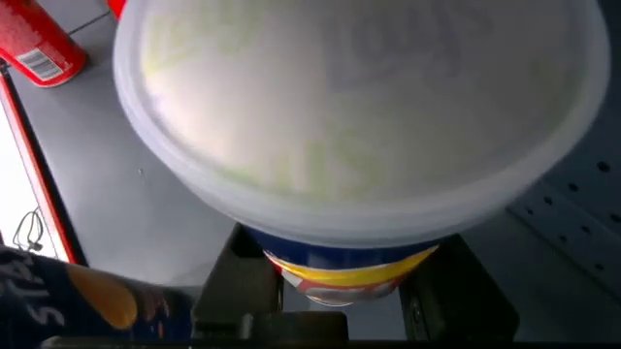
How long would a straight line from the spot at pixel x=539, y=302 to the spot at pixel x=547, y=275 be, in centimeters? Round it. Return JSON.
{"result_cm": 2}

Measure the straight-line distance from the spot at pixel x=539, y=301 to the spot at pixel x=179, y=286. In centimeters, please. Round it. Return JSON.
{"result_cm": 26}

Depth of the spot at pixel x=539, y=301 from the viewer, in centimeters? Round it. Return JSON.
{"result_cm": 21}

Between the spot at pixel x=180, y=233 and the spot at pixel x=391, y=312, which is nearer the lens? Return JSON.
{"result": "spot at pixel x=391, y=312"}

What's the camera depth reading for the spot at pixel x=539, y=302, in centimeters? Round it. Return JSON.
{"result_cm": 21}

